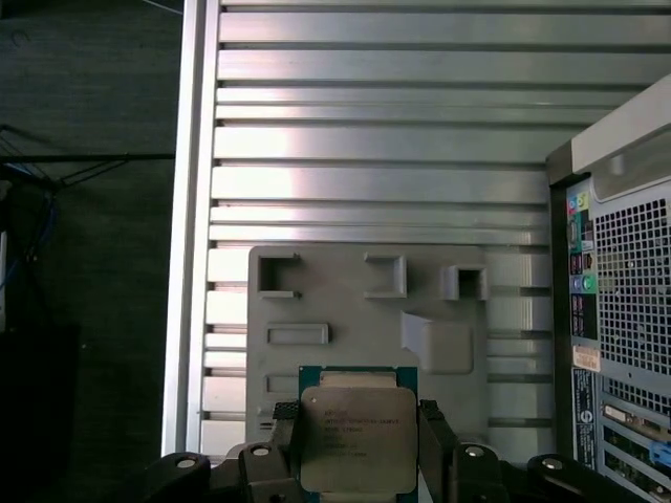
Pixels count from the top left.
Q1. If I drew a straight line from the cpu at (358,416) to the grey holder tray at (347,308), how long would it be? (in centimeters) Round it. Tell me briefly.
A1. My estimate is 23 centimeters.

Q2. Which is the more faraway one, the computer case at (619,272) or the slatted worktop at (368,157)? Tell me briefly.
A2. It would be the slatted worktop.

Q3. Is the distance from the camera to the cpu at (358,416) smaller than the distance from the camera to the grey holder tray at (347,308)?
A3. Yes

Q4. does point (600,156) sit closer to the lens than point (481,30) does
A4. Yes

